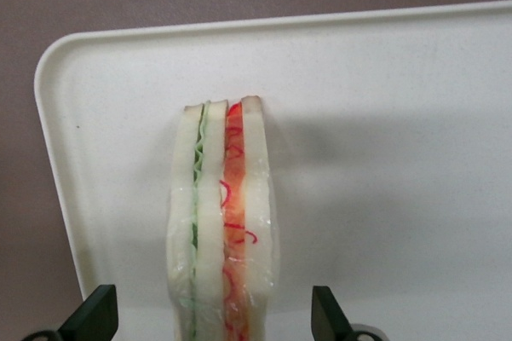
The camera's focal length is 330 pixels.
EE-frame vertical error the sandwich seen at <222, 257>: Up: 1.1 inches.
